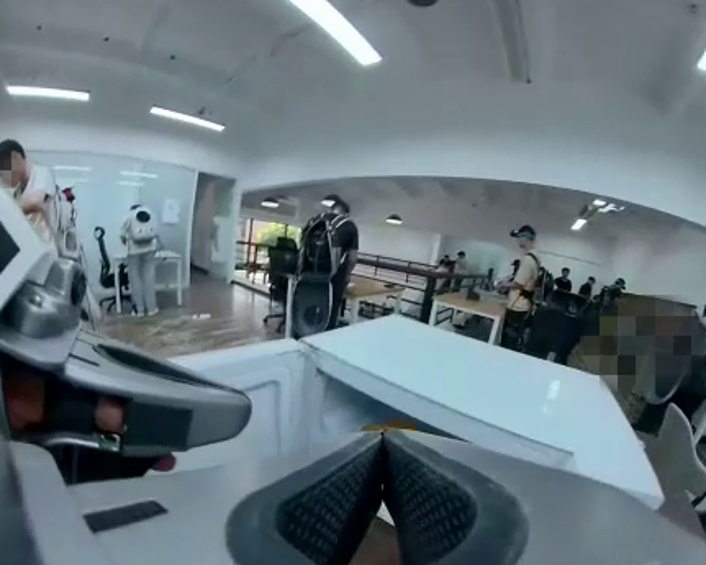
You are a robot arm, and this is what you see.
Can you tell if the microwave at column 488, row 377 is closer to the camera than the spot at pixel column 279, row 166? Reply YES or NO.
YES
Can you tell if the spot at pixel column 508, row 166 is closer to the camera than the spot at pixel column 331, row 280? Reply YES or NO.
NO
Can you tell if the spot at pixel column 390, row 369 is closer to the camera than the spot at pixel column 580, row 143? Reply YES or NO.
YES
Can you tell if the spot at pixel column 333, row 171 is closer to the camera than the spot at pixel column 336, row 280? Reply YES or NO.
NO
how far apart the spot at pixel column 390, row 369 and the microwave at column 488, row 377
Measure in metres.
0.14 m
